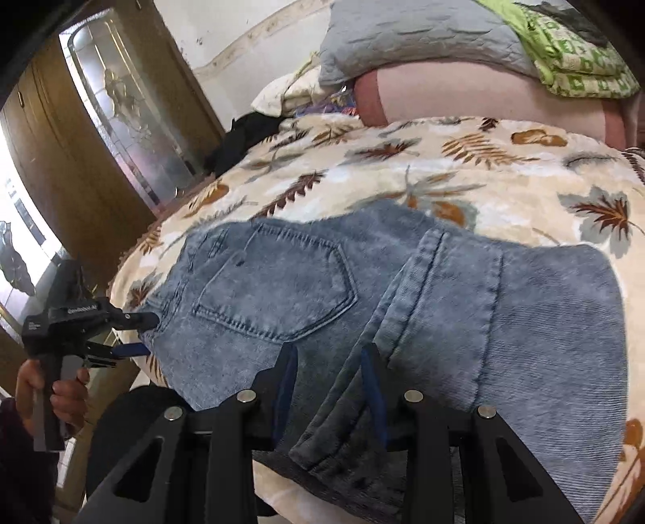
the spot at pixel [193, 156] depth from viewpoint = 101.6 cm
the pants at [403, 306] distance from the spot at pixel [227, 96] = 145.1 cm
